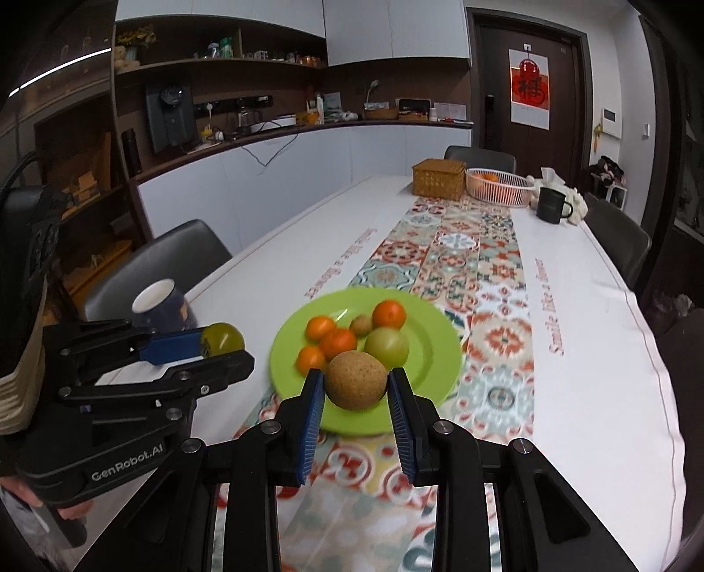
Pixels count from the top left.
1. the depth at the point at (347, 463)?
about 21.5 cm
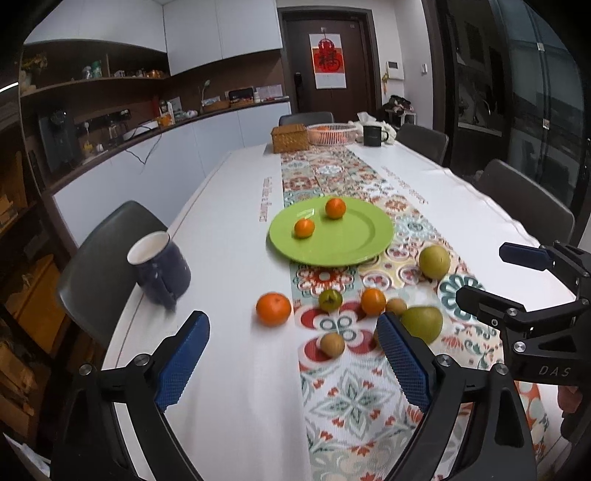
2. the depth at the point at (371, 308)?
about 24.7 cm
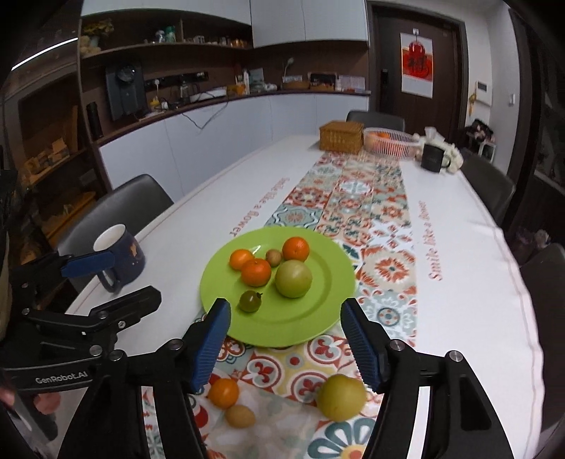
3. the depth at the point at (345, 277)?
about 29.0 cm
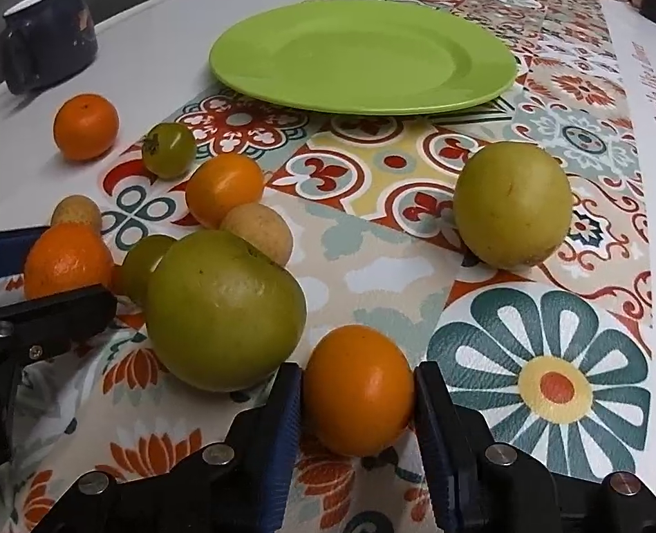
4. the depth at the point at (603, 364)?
about 13.5 cm
